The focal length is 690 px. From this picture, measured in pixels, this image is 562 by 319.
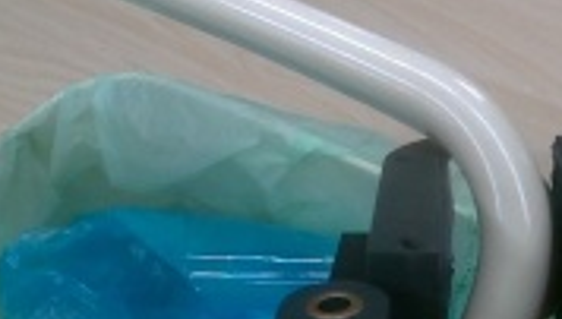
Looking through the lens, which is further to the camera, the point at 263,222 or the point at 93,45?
the point at 93,45

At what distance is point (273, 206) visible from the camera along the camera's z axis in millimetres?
184

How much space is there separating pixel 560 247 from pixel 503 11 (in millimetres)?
333

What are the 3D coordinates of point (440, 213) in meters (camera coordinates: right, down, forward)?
(0.019, 0.007, 0.081)

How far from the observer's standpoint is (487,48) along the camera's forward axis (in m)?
0.374

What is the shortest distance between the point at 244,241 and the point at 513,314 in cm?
10.7

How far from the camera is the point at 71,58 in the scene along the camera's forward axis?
0.467 meters

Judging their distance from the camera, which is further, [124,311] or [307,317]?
[124,311]

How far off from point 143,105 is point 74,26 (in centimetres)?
31.3

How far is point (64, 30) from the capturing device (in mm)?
489

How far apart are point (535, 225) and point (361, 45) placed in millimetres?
35

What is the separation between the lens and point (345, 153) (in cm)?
16.6

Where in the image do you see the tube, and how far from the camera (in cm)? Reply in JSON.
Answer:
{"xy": [241, 7], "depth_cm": 10.5}

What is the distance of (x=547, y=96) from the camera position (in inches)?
13.41

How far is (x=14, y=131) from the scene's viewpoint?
20.3 cm

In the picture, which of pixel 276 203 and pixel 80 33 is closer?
pixel 276 203

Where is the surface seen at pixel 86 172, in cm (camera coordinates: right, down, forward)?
(-5.2, 0.3, 20.7)

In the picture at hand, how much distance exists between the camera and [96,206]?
21.0cm
